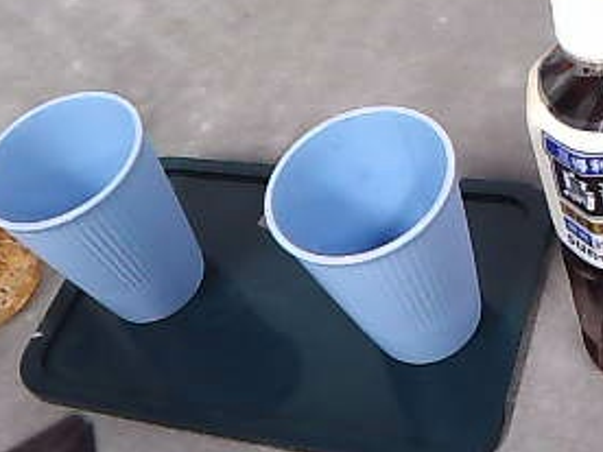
lens-to-tray seen at <267, 370> distance (mm) ... 496
Euclidean point <490, 232>–the tray seen at <267, 370> (mm) ... 132
depth at point <210, 317> (mm) ... 529
point-to-point distance point <379, 407>–point <459, 145> (mm) ... 163
distance camera to point <379, 407> (mm) ... 462
farthest of point <363, 348> and point <330, 57> ... point <330, 57>
3D distance between point <352, 101> and point <363, 348> (mm) ... 175
depth to point <352, 101> (mm) ... 594
